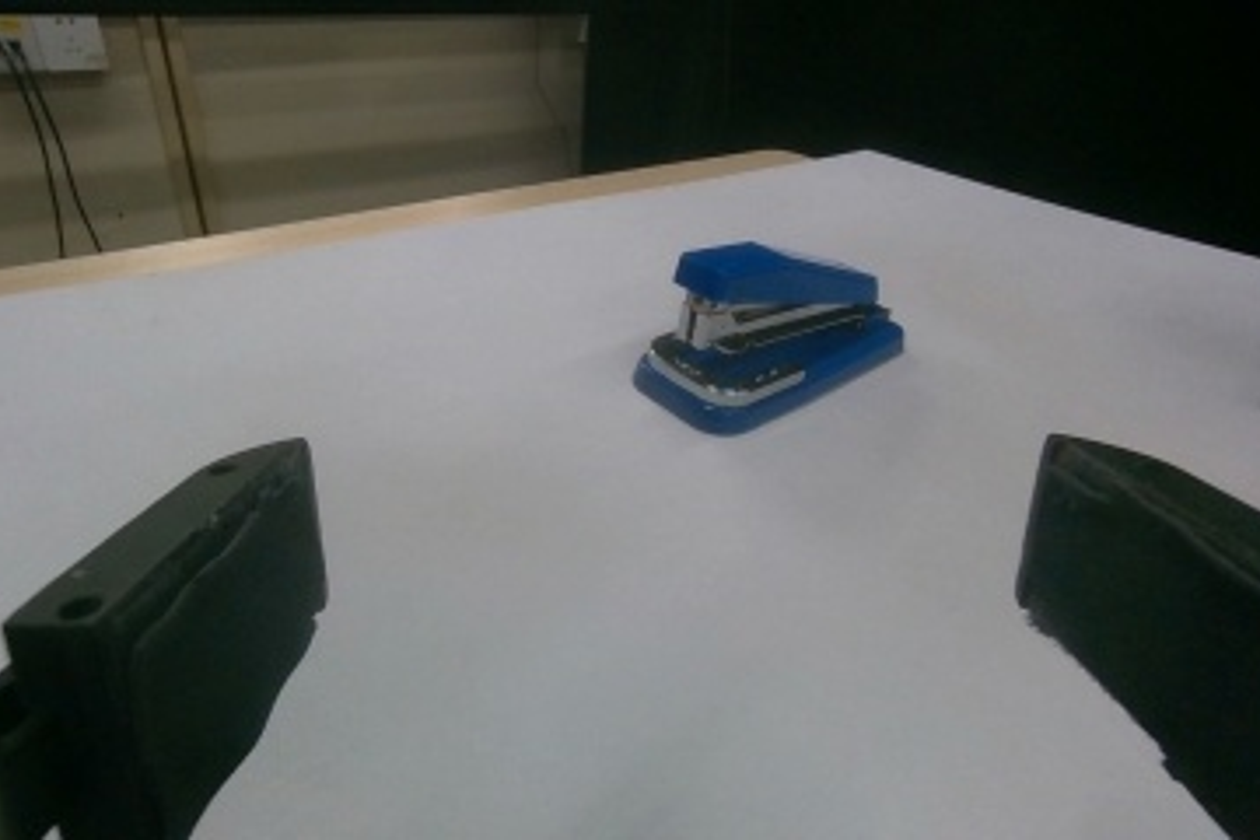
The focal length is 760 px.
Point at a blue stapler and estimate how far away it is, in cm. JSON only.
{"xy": [785, 330], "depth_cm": 31.2}
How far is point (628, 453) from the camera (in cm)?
27.6
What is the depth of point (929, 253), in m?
0.476
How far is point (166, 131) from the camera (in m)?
1.270
